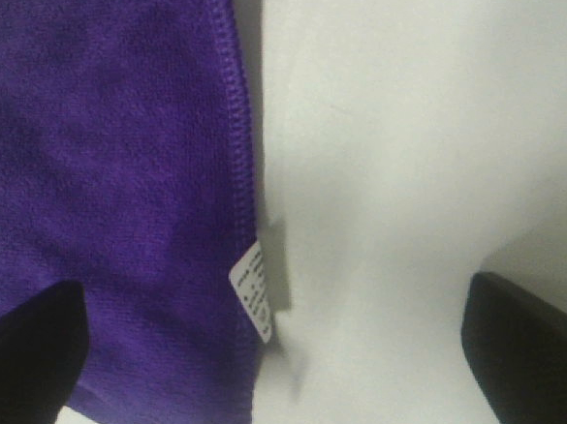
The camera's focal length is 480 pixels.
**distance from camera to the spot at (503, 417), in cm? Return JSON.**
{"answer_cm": 10.6}

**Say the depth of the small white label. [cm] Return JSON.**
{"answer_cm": 12.5}

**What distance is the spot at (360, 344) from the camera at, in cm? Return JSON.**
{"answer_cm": 12.8}

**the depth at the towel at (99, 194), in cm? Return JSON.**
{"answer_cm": 13.8}

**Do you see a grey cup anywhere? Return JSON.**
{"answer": false}

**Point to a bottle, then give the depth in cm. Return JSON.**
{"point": null, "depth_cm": null}

